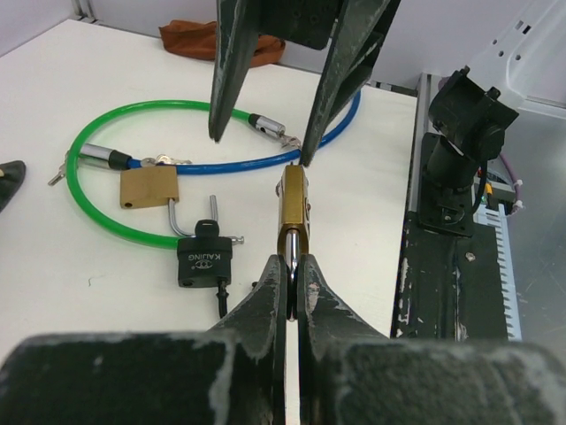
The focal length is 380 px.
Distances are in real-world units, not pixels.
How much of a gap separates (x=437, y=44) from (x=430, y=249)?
1.454 feet

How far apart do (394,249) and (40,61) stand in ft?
2.170

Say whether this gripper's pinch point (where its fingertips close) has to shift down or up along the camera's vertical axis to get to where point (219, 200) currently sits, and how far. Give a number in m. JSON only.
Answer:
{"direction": "up", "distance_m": 0.034}

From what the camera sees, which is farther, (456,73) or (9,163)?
(9,163)

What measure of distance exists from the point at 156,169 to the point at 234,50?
346 millimetres

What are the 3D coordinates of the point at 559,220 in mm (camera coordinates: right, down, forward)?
(374, 10, 496)

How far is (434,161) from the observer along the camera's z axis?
49.6 cm

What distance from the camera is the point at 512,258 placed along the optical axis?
1.466ft

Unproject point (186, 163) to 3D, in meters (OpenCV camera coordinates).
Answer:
(-0.129, -0.066, 0.518)

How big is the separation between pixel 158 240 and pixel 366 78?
296mm

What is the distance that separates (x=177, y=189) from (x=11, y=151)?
0.239 m

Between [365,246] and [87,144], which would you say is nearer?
[365,246]

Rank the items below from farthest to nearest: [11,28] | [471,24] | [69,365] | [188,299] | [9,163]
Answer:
[11,28] → [471,24] → [9,163] → [188,299] → [69,365]

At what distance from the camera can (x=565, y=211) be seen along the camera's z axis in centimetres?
50.8

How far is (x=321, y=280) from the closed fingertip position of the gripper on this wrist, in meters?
0.037

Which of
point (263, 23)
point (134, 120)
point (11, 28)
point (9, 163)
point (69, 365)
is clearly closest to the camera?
point (69, 365)

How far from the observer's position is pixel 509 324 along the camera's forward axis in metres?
0.389

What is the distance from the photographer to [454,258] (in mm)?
441

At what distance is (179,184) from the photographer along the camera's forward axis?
0.495 m

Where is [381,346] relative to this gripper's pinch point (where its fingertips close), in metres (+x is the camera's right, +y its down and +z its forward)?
(0.004, -0.007, -0.116)

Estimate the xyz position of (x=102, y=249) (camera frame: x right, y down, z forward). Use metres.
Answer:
(-0.197, 0.040, 0.423)

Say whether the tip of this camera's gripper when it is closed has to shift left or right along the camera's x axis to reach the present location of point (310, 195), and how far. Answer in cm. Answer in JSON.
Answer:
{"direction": "right", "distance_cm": 3.2}

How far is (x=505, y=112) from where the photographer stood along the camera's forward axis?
407 millimetres

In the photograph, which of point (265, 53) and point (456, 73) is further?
point (265, 53)

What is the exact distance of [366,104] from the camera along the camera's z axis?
2.145ft

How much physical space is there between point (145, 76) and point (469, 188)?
1.790ft

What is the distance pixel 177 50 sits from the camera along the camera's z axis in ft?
2.320
